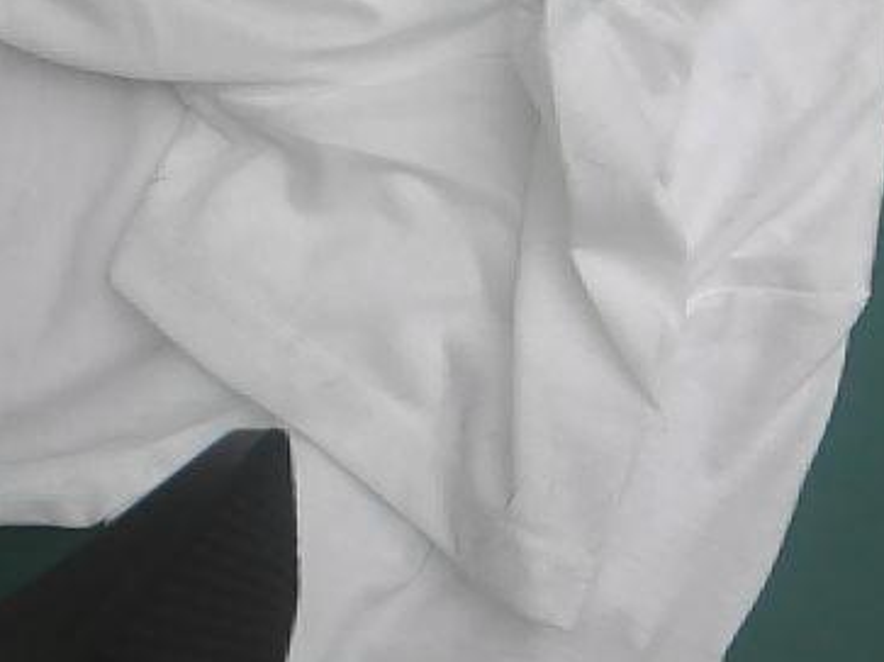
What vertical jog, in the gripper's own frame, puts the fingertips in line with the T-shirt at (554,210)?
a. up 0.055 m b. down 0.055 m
b
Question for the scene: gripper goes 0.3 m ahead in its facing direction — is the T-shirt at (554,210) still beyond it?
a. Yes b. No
b
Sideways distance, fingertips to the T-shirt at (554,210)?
Left 0.015 m
